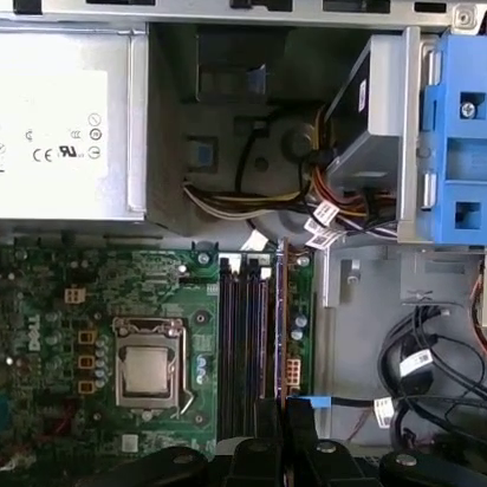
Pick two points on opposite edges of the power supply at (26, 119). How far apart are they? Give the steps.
Actual size: about 7.8 cm
Opposite edges: (24, 219), (29, 28)
Size in pixels = sqrt((29 - 24)^2 + (219 - 28)^2) = 191 px
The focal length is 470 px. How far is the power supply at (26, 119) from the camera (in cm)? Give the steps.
Depth = focal length * actual size / size in pixels = 470 * 7.8 / 191 = 19.2 cm
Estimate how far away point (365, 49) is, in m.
0.198
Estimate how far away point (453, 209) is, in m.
0.184
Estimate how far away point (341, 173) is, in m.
0.278
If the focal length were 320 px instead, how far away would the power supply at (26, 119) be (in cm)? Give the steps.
Depth = focal length * actual size / size in pixels = 320 * 7.8 / 191 = 13.1 cm
